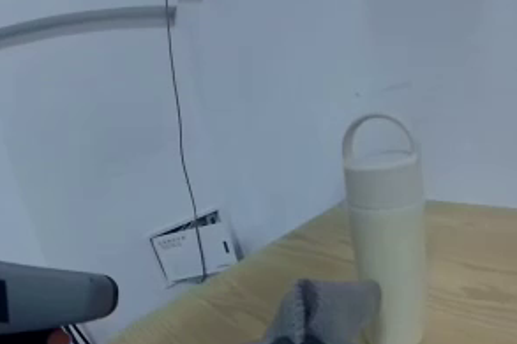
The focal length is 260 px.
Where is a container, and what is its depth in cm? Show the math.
Location: (383, 231)
Endpoints: (352, 235), (424, 230)
Span in the image = √((424 − 352)² + (235 − 230)²) = 72 px
Real span ≈ 5.4 cm
Depth = focal length × real span ÷ span in the image = 260 × 5.4 ÷ 72 = 19.5 cm
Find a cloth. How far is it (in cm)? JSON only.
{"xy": [322, 311], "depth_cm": 12.3}
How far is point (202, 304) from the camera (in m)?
0.364
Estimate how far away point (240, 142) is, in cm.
97.1
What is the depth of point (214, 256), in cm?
94.8
